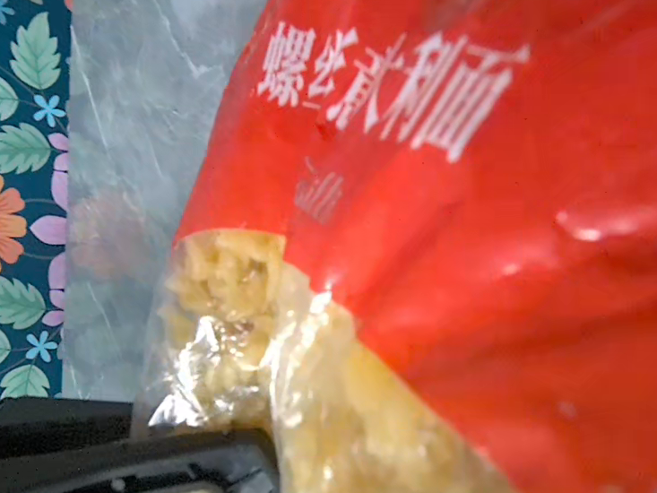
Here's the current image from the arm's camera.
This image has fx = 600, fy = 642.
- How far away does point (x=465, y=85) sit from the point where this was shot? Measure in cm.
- 7.6 cm.
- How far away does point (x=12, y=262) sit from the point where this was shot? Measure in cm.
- 69.7 cm.
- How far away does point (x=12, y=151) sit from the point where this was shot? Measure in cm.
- 70.4 cm.
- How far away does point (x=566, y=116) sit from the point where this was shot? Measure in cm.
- 6.5 cm.
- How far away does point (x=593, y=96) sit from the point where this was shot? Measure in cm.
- 6.4 cm.
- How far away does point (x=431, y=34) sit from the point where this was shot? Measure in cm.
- 8.7 cm.
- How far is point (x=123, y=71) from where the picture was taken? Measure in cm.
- 52.1 cm.
